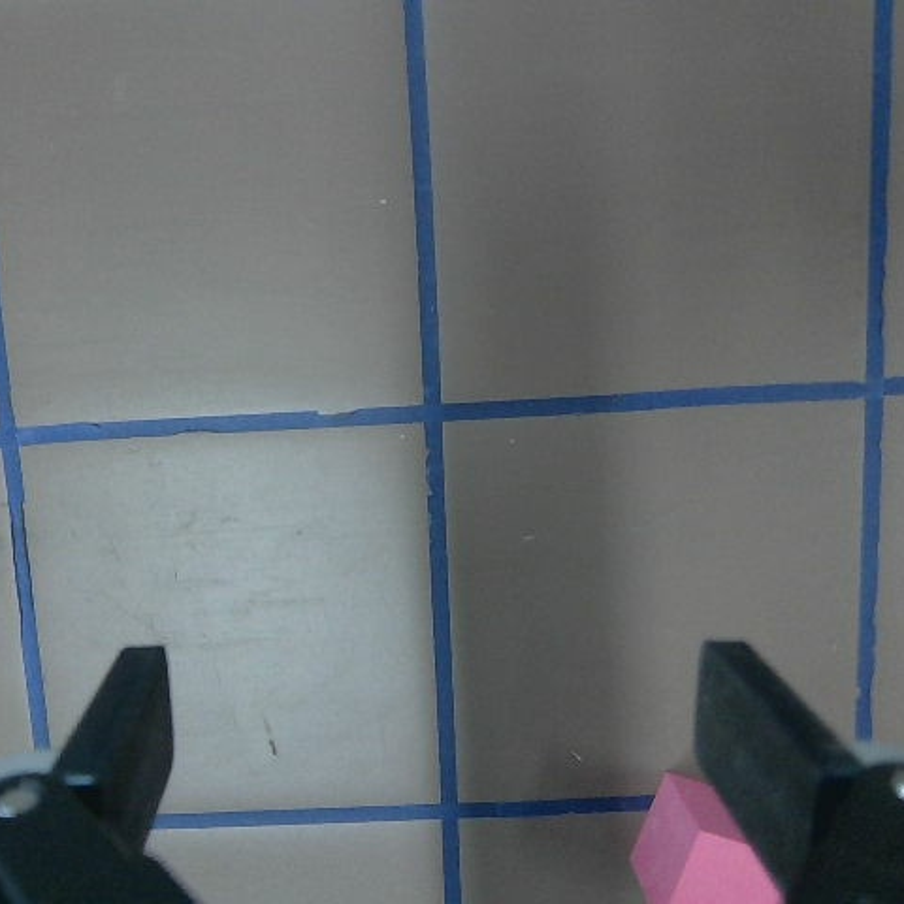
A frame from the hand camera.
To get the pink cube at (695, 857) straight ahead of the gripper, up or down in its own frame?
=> down
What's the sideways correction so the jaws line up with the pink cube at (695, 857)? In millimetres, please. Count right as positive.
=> +150
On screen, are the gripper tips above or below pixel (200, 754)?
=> above
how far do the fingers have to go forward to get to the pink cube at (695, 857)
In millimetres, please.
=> 253
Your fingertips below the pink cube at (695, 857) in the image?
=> no
